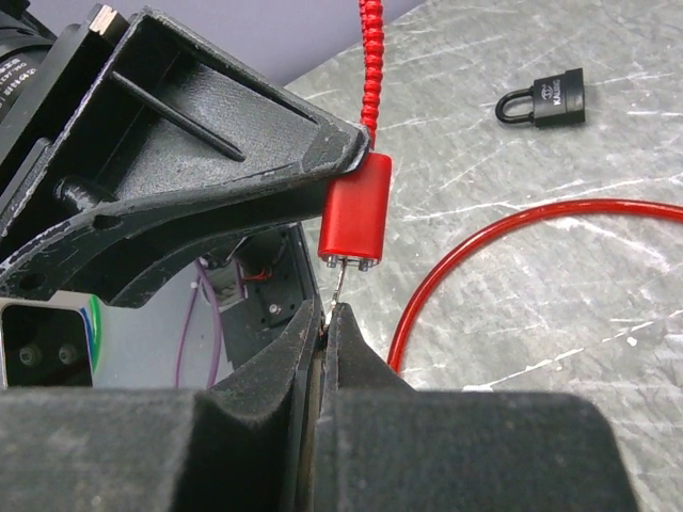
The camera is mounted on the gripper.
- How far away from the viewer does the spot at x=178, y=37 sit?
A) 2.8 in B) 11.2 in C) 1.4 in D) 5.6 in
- D
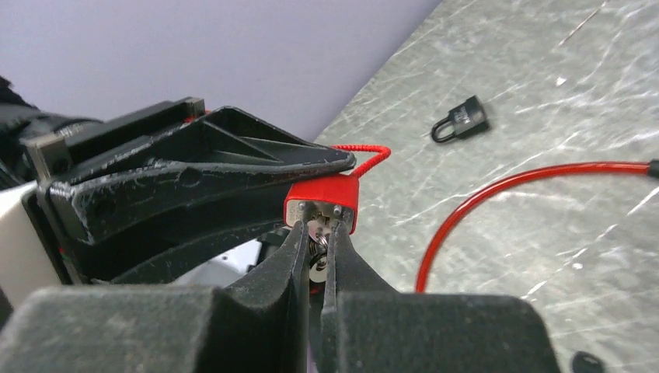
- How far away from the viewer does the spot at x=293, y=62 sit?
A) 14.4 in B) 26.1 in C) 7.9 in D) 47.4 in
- B
